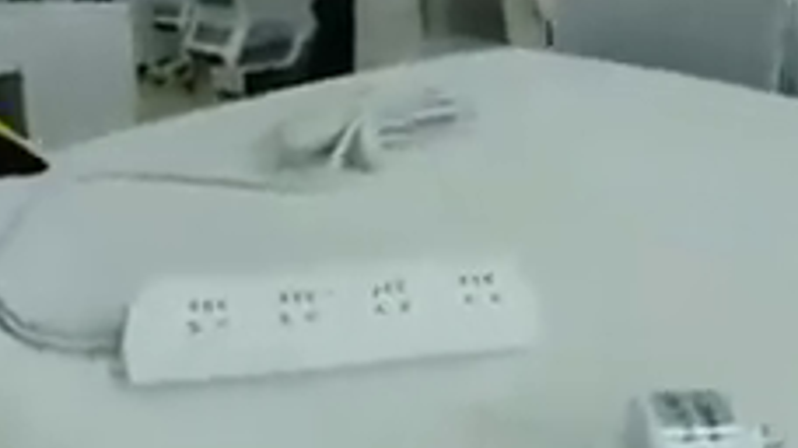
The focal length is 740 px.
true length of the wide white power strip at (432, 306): 20.6 cm
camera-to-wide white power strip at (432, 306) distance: 35.9 cm
